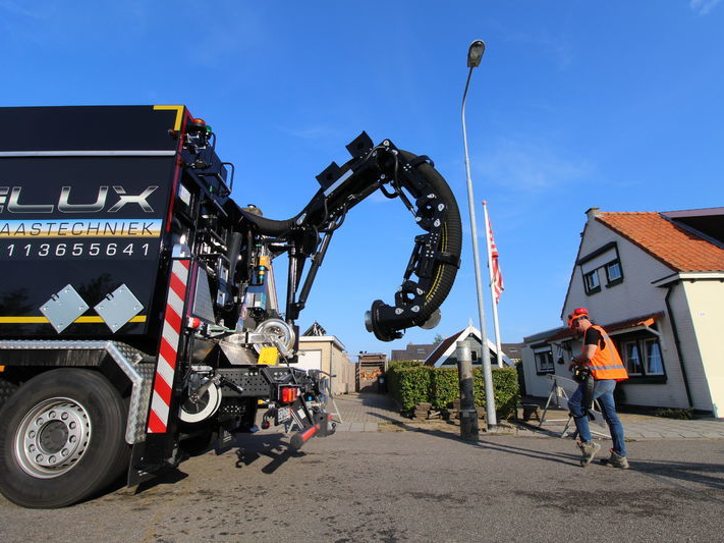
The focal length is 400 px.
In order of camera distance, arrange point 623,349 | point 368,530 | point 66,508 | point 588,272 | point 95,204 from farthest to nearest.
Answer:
point 588,272
point 623,349
point 95,204
point 66,508
point 368,530

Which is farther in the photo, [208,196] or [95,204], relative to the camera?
[208,196]

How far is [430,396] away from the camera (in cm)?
1013

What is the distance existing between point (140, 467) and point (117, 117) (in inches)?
129

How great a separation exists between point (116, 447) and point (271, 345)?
4.96 ft

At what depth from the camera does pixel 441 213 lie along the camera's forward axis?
424 cm

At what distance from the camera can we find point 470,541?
2.40 meters

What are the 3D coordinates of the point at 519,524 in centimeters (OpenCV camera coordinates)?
(106, 170, 265)

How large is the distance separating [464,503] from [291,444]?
155cm

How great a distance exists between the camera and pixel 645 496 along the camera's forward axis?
319cm

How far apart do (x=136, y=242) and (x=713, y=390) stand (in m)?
12.4

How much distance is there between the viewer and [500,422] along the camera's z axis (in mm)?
9141

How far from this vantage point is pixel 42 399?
329 cm

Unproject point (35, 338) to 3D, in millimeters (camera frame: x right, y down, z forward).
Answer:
(-2812, 579, 3466)

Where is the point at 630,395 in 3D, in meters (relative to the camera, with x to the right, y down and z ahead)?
(8.35, 3.86, 12.19)

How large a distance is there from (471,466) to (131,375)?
363 centimetres

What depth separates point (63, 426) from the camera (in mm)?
3256

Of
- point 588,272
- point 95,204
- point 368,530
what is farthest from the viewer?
point 588,272

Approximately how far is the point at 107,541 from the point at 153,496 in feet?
3.31

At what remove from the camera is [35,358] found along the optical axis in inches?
132

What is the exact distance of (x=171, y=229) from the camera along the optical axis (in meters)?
3.81

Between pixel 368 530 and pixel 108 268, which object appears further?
pixel 108 268

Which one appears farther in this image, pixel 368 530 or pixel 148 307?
pixel 148 307
